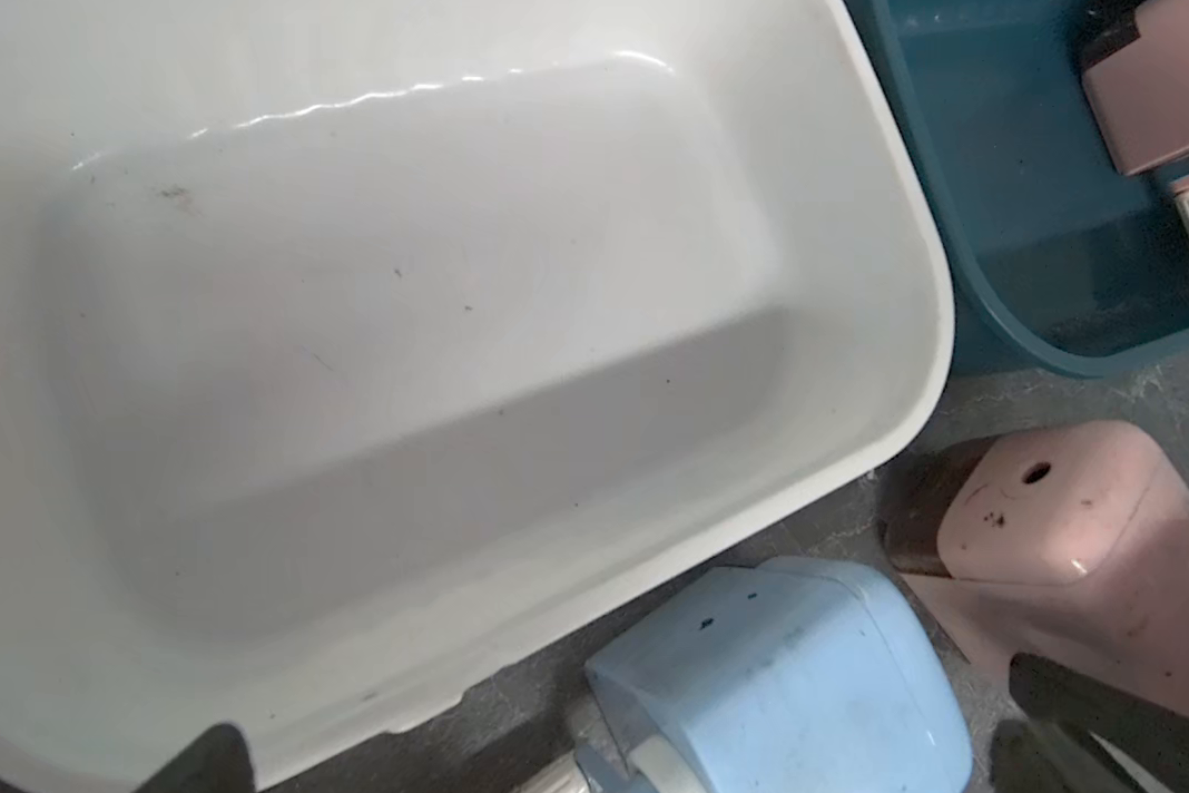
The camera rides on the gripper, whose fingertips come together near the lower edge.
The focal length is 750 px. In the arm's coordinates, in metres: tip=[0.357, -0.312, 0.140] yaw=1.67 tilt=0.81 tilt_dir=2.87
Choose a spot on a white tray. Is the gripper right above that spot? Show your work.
White tray: at (363, 262)
Going straight down, the gripper lands at: (456, 667)
Offset right in the picture: about -0.034 m
Offset up in the picture: about 0.107 m
Picture right, in the arm's axes = (cos(yaw), sin(yaw)) = (cos(1.67), sin(1.67)) = (-0.099, 0.995)
Picture up, in the arm's axes = (-sin(yaw), cos(yaw)) = (-0.995, -0.099)
Move = offset right * picture right + offset up * picture up = -0.034 * (-0.099, 0.995) + 0.107 * (-0.995, -0.099) = (-0.103, -0.044) m
Target = tip + move = (0.357, -0.312) + (-0.103, -0.044) = (0.254, -0.356) m
Length of the move = sqrt((-0.103)^2 + (-0.044)^2) = 0.112 m
Lined up (within 0.02 m)? 0.112 >= 0.02, so no
